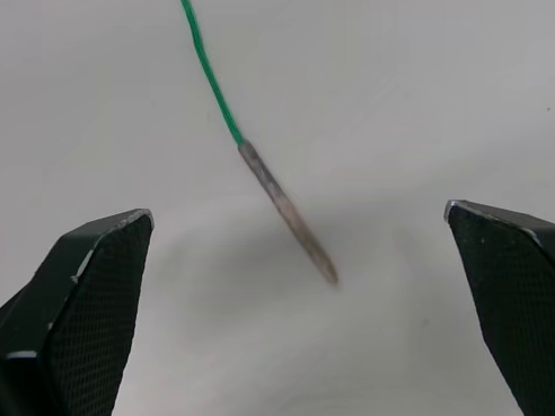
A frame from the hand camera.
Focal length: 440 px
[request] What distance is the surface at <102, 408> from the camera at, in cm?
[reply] Approx. 7.3 cm.
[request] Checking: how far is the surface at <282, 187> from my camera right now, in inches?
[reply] Approx. 6.0 in.
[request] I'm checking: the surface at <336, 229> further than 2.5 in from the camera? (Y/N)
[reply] Y.
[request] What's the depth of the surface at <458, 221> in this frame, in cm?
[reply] Approx. 10.1 cm.
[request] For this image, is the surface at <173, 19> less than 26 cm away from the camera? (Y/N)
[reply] Y.
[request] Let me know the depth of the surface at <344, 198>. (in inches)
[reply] Approx. 5.9 in.
